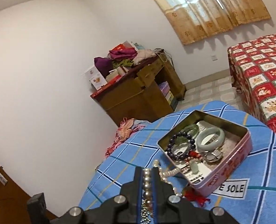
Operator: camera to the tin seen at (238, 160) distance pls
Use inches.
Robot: approximately 8 inches
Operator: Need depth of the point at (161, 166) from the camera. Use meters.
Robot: approximately 0.35 meters
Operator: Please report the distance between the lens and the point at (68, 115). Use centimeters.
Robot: approximately 130 centimeters
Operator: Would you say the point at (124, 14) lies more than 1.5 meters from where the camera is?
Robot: yes
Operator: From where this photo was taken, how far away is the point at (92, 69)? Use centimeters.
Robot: approximately 145 centimeters
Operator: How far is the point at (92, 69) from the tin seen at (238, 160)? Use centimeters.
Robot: approximately 151 centimeters
